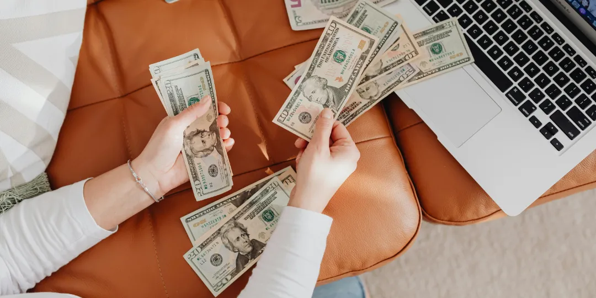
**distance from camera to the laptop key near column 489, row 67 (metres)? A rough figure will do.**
0.57 m.

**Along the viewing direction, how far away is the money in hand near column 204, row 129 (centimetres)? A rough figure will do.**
58 cm.

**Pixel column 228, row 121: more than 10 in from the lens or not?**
Yes.

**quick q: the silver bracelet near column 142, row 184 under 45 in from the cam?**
Yes.

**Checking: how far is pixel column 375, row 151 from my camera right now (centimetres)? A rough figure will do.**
58 cm.

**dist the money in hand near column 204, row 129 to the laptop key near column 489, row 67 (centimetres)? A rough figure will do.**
34 cm.

